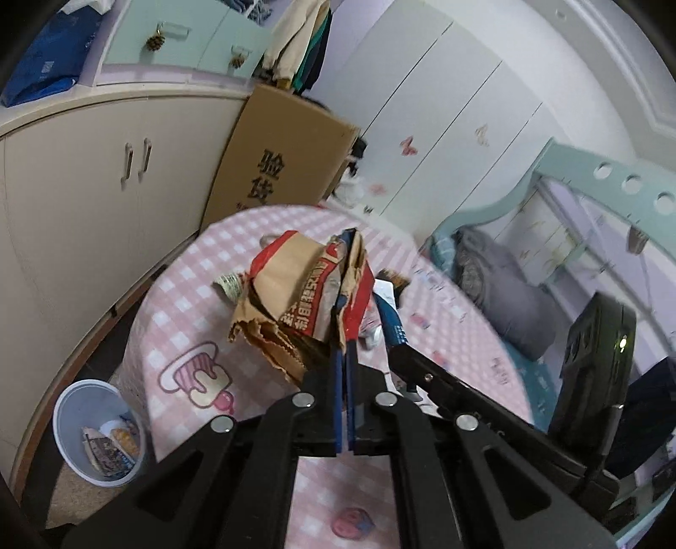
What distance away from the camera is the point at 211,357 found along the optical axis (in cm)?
16.1

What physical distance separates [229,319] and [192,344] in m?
0.040

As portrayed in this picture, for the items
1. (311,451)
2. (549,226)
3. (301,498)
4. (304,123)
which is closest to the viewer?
(311,451)

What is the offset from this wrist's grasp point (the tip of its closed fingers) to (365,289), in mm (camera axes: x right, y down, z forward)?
(15, -31, 17)

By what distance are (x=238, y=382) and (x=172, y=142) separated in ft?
2.506

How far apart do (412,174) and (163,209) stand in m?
1.406

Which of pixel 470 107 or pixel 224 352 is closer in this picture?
pixel 224 352

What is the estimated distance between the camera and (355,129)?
0.848 metres

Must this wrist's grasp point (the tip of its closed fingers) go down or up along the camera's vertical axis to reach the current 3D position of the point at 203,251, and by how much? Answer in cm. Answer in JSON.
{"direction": "up", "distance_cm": 6.4}

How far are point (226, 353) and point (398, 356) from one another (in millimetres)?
119

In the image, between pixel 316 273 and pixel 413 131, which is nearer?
pixel 316 273

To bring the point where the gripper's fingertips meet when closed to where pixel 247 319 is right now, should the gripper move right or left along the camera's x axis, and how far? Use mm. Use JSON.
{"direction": "left", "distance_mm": 45}

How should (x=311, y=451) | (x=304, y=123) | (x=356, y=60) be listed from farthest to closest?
1. (x=356, y=60)
2. (x=304, y=123)
3. (x=311, y=451)

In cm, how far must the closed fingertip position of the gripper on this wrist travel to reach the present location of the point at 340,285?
3.3

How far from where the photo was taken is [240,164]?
36.21 inches

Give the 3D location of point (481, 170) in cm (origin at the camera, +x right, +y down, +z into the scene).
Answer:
(93.6, -74.0, 142.0)

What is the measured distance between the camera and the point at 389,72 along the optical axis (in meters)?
1.157

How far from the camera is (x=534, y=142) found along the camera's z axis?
1211mm

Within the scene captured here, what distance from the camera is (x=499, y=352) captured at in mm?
423

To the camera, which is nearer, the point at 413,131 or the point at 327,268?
the point at 327,268

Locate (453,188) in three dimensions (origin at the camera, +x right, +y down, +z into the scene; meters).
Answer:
(0.752, -0.625, 1.522)

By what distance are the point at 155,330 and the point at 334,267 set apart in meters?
0.135

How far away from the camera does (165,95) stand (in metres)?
0.406

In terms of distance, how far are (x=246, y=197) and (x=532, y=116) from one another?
1.858m

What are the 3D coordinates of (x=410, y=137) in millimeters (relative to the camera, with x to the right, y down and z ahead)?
(437, -901, 1385)

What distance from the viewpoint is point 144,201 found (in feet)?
1.964

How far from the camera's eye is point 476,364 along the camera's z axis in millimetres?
347
